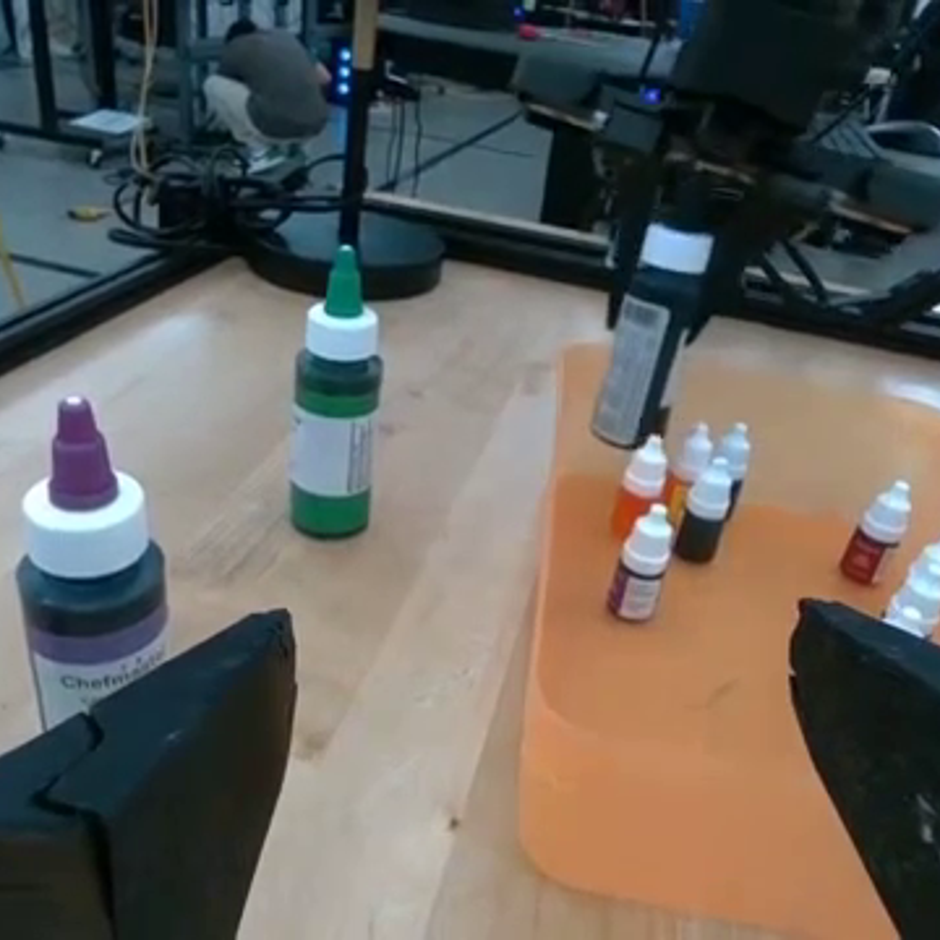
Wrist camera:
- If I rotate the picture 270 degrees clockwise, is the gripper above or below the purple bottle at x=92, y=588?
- above
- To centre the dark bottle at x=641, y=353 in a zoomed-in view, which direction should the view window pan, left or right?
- right
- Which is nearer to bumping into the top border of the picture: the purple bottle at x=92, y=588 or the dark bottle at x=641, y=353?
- the dark bottle
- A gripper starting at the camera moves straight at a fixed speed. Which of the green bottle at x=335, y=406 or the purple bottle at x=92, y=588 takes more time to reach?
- the green bottle
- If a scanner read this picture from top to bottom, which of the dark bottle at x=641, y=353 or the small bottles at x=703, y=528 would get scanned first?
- the dark bottle
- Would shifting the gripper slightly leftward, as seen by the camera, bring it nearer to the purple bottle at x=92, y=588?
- yes
